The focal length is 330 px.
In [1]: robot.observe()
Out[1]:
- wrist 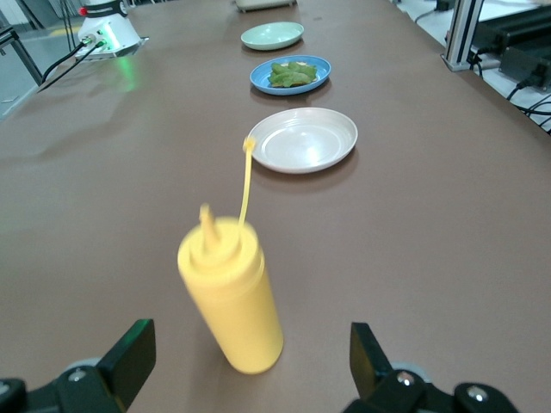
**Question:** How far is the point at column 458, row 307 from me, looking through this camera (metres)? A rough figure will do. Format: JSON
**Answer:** {"estimate_m": 0.35}

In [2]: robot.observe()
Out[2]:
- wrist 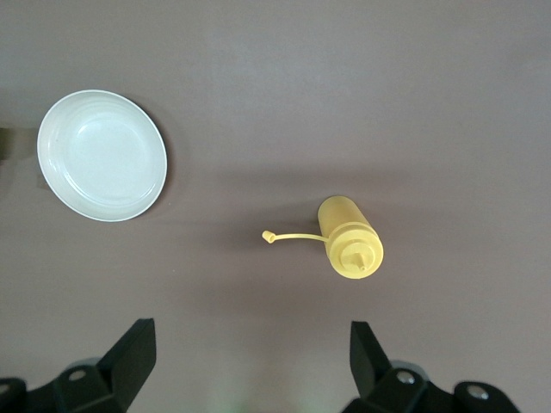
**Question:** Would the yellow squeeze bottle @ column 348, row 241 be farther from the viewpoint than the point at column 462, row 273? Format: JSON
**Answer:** {"estimate": false}

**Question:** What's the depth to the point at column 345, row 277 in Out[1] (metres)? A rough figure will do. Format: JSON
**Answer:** {"estimate_m": 0.40}

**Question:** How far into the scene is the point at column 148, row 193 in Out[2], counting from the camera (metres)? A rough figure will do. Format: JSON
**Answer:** {"estimate_m": 0.52}

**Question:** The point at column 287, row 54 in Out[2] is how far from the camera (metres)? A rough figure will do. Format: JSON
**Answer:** {"estimate_m": 0.48}

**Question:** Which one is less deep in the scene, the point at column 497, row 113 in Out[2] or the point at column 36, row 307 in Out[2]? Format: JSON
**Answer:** {"estimate": "point at column 497, row 113 in Out[2]"}

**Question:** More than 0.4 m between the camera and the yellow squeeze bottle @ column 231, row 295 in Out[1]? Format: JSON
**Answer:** {"estimate": false}

